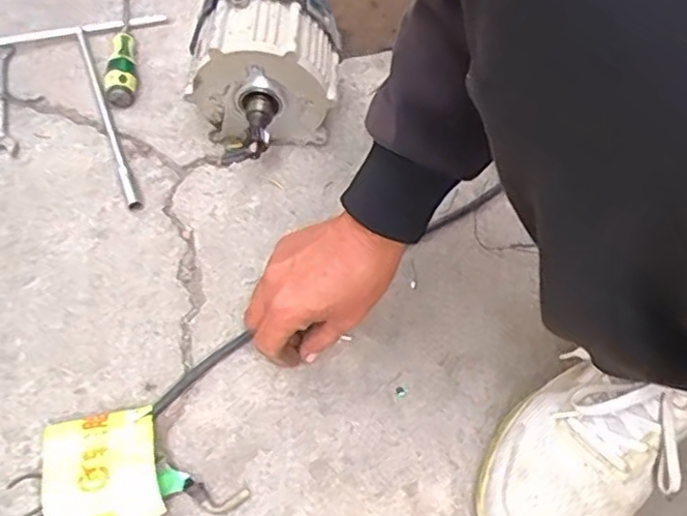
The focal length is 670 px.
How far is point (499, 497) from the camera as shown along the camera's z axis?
1.460 feet

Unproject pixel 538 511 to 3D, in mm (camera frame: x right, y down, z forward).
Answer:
(128, 166, 431)

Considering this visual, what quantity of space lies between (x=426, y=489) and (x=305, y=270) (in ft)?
0.598

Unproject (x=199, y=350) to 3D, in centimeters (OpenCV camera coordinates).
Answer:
(-11.3, 7.3, 54.5)

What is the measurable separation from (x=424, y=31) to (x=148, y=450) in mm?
334

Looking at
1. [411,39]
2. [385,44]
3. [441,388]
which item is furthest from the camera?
[385,44]

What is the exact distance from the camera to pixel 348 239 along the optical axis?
0.473 meters

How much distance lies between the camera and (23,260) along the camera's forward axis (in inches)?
23.18

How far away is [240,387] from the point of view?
0.530 metres

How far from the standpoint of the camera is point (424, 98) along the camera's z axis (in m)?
0.424

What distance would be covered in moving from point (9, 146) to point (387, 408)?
437 millimetres

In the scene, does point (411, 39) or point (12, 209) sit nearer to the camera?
point (411, 39)

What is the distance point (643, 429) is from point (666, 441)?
0.059 feet

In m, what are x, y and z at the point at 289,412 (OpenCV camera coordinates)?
(-0.040, 0.118, 0.518)

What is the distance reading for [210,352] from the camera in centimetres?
54.6

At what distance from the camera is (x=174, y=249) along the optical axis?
1.993 feet

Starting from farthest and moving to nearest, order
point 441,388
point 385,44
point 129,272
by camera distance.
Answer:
point 385,44
point 129,272
point 441,388

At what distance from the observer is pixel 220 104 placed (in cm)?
64.0

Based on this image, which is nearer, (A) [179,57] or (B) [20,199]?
(B) [20,199]

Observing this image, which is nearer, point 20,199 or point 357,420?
point 357,420

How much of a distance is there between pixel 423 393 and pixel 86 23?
1.907 ft

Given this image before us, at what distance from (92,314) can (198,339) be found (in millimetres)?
88

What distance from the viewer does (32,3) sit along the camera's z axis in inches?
31.64
